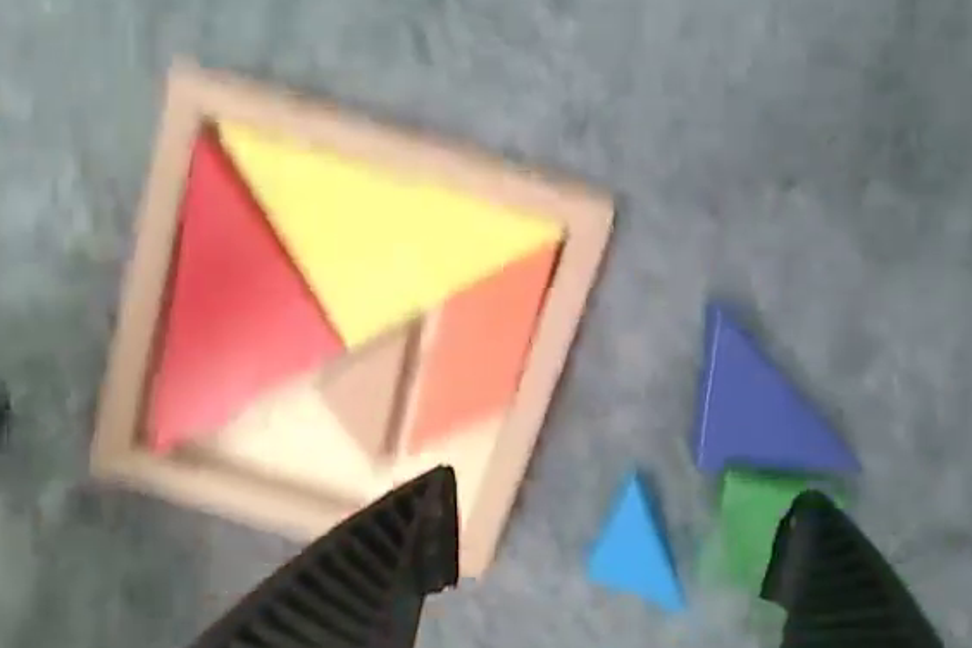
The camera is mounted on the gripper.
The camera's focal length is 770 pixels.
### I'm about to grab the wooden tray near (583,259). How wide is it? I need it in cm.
12.6

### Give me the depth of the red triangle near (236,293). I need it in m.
0.220

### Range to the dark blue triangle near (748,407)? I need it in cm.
22.0

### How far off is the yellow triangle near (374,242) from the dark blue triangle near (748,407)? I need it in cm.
11.4

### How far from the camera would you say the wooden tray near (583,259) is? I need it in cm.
21.1

